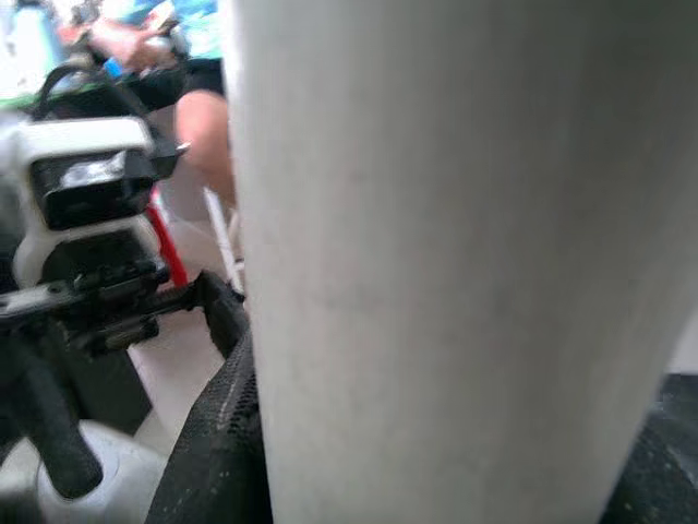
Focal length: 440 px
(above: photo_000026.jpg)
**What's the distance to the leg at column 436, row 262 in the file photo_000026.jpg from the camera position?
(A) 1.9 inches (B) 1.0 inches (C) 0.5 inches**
(A) 1.9 inches

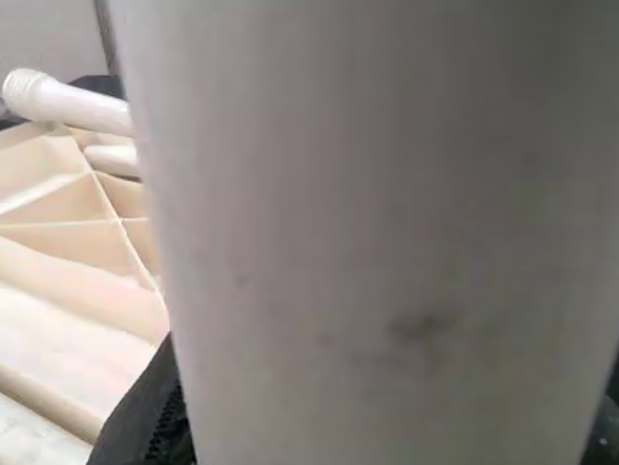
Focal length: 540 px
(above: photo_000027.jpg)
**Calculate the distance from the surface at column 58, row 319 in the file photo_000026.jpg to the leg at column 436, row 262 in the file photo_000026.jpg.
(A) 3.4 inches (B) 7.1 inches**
(B) 7.1 inches

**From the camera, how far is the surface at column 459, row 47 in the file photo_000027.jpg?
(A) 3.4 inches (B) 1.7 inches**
(B) 1.7 inches

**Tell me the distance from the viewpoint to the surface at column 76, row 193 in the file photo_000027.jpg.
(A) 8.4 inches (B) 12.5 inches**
(B) 12.5 inches

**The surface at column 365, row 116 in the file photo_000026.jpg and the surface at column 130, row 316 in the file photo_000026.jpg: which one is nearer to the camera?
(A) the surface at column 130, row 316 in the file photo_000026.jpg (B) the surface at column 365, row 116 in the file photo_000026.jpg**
(B) the surface at column 365, row 116 in the file photo_000026.jpg

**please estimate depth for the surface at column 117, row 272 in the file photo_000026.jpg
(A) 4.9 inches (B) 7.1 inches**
(B) 7.1 inches

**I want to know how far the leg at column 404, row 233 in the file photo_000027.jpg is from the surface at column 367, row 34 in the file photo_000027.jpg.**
0.7 inches.

